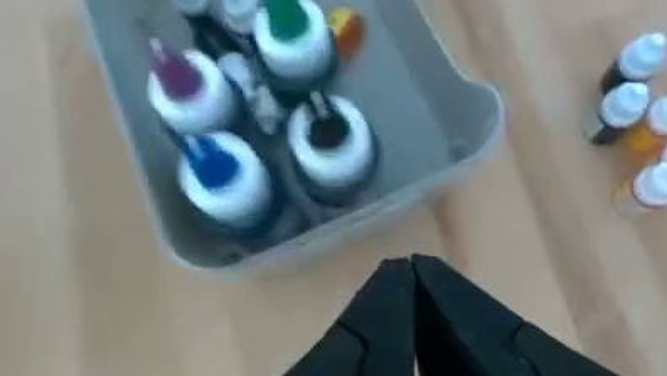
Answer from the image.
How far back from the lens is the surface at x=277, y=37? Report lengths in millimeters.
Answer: It's 201 mm away.
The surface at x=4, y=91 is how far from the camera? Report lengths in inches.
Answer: The camera is 12.7 in from the surface at x=4, y=91.
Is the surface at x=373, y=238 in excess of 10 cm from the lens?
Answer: yep
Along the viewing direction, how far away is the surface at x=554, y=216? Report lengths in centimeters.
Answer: Looks like 26.8 cm.
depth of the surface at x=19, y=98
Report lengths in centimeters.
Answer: About 31.9 cm from the camera.
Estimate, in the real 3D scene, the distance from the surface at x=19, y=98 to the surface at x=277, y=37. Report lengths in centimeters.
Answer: Approximately 20.0 cm.
